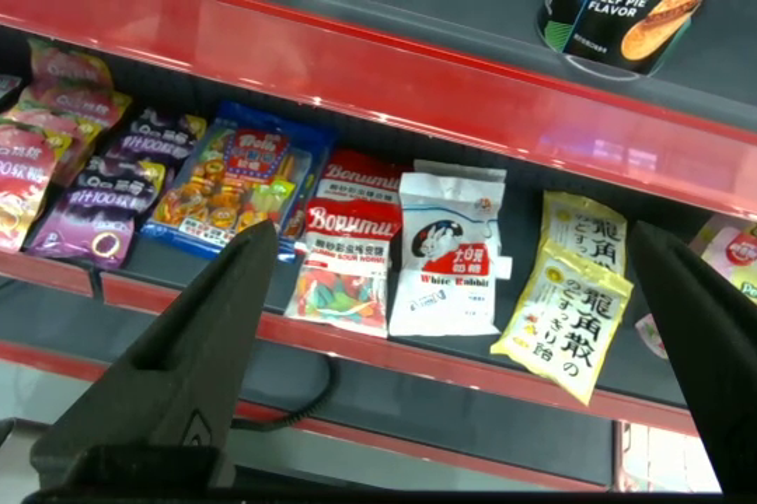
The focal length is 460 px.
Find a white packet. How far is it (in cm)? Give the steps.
Position in the image: (443, 307)
Opposite edges: (443, 334), (451, 178)
Apparent span = sqrt((451 - 443)^2 + (334 - 178)^2) = 156 px
Real span ≈ 21.4 cm
Distance from the camera = focal length * real span / apparent span = 460 * 21.4 / 156 = 63.1 cm
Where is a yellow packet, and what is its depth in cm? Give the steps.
Position in the image: (575, 298)
Opposite edges: (521, 298), (608, 342)
Apparent span = sqrt((608 - 521)^2 + (342 - 298)^2) = 97 px
Real span ≈ 12.6 cm
Distance from the camera = focal length * real span / apparent span = 460 * 12.6 / 97 = 59.8 cm
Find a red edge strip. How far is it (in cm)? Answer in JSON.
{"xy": [76, 368], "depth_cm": 90.0}
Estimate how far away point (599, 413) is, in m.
0.61
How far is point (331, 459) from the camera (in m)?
0.90
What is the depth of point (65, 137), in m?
0.60
